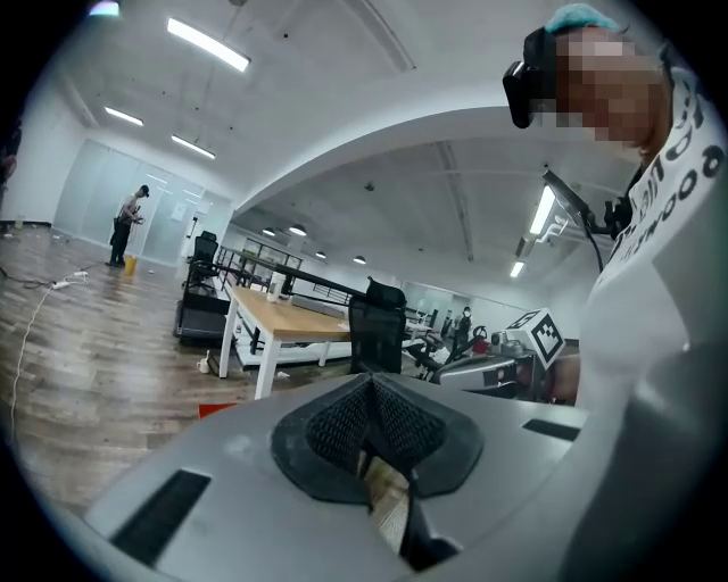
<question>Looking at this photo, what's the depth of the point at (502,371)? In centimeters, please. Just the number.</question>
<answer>18</answer>
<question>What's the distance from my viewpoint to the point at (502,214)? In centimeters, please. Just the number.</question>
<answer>277</answer>
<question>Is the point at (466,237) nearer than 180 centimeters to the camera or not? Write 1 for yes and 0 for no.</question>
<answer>0</answer>
